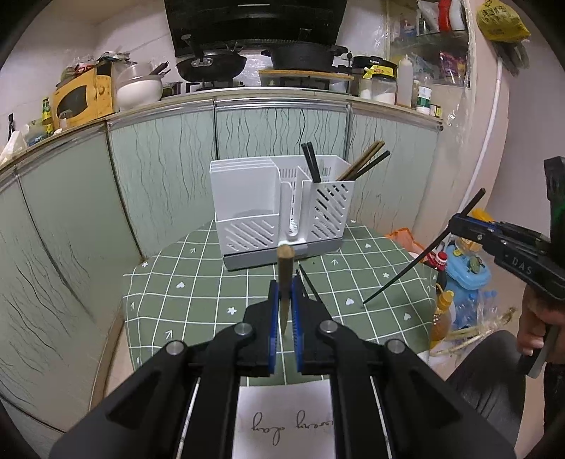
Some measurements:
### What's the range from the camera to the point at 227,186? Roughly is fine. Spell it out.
Thirty-two centimetres

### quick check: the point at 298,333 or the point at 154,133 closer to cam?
The point at 298,333

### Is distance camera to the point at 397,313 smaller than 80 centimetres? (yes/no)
Yes

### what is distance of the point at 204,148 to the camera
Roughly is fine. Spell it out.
Sixty-six centimetres

